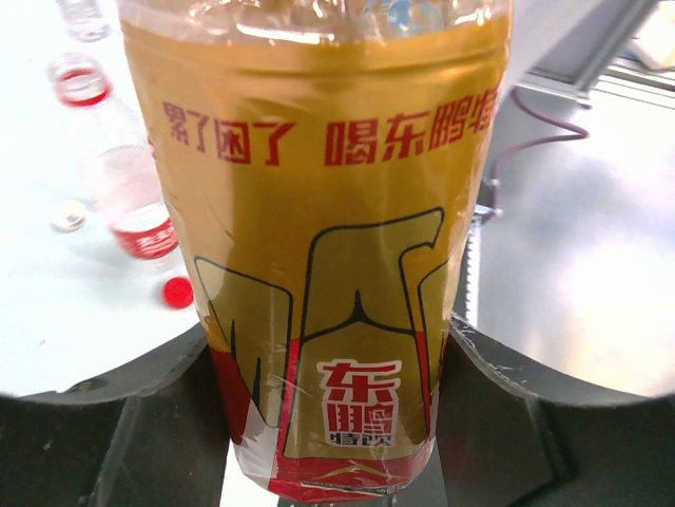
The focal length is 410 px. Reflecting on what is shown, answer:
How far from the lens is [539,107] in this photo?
63.6cm

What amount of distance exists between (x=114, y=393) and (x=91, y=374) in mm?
371

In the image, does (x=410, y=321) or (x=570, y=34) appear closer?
(x=410, y=321)

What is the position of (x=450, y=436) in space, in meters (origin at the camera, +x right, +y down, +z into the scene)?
(0.029, 0.047, 0.107)

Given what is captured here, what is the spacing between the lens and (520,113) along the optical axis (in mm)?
624

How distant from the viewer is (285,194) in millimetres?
66

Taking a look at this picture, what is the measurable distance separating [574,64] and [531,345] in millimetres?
485

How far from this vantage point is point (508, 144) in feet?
1.925

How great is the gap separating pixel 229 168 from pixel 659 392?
538 millimetres

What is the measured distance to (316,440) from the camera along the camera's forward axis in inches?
4.25

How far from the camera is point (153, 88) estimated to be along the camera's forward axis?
0.063 meters

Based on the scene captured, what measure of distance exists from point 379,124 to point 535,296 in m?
0.469

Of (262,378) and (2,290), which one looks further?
(2,290)

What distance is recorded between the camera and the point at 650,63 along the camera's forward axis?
0.723 m

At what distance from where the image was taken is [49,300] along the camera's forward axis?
1.316ft

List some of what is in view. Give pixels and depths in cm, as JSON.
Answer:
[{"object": "pale cap", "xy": [69, 219], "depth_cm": 44.1}, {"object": "red-and-white labelled bottle", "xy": [121, 180], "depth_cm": 30.9}]

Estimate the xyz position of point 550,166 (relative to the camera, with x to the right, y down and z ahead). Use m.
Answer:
(0.294, -0.127, 0.576)

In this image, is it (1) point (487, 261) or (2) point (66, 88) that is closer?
(2) point (66, 88)
